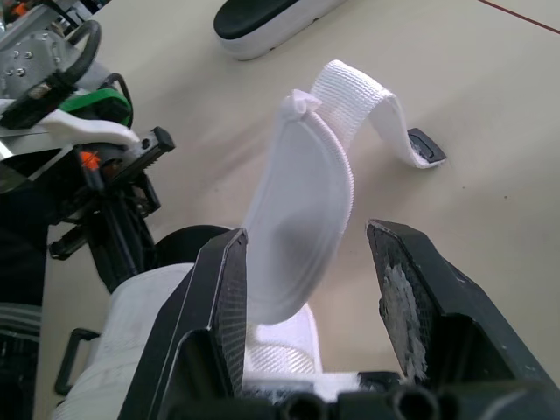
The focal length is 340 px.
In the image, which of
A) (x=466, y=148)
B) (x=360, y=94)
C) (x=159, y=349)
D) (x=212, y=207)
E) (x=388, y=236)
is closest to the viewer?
(x=159, y=349)

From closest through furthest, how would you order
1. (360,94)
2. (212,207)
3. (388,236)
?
1. (388,236)
2. (360,94)
3. (212,207)

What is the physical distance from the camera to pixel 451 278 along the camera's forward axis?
0.221ft

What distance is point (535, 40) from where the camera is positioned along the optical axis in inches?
7.42

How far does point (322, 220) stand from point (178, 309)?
2.40 inches

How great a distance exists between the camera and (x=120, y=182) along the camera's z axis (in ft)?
0.641

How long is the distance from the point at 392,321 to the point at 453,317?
25 millimetres

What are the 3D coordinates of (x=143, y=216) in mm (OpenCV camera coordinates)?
(-85, 3, 212)

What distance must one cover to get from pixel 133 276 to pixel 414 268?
14.6cm

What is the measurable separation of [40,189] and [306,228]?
0.165m

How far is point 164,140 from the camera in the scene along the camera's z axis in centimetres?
19.1

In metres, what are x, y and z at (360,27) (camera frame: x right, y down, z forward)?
(0.062, -0.142, 0.262)

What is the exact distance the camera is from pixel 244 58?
0.302 metres

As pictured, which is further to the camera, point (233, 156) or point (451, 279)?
point (233, 156)

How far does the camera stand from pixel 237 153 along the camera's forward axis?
0.256m

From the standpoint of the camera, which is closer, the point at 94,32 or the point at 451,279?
the point at 451,279

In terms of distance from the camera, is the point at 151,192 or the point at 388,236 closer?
the point at 388,236

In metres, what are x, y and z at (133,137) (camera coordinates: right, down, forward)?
(-0.090, -0.045, 0.208)

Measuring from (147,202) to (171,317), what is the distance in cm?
16.8

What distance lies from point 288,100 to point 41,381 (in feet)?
0.829

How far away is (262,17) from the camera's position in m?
0.280

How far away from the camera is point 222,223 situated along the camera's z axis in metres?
0.228

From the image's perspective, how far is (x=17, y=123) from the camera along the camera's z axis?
15.2cm
